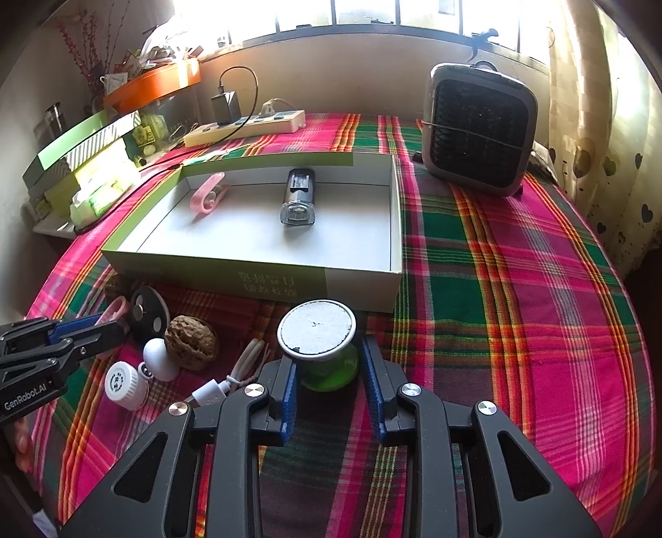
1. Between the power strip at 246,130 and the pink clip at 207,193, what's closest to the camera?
Closer: the pink clip
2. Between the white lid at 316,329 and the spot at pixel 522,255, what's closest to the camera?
Closer: the white lid at 316,329
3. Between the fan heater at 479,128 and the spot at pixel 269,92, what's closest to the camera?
Closer: the fan heater at 479,128
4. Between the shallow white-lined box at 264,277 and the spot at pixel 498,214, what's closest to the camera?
Closer: the shallow white-lined box at 264,277
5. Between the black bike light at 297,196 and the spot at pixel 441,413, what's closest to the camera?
Closer: the spot at pixel 441,413
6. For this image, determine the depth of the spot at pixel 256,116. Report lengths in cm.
The camera is 40.9 centimeters from the spot at pixel 256,116.
